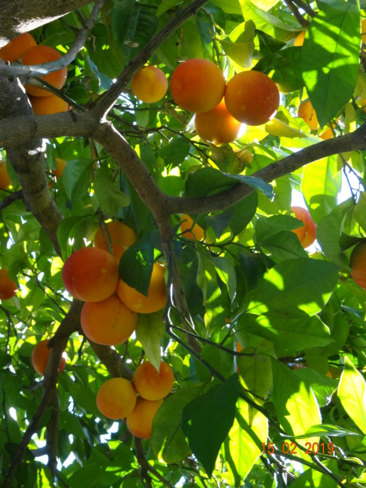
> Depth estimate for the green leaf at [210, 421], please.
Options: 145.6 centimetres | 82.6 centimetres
82.6 centimetres
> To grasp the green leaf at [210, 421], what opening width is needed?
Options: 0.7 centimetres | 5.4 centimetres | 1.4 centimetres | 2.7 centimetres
5.4 centimetres
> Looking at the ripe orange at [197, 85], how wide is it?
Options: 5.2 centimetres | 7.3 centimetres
7.3 centimetres
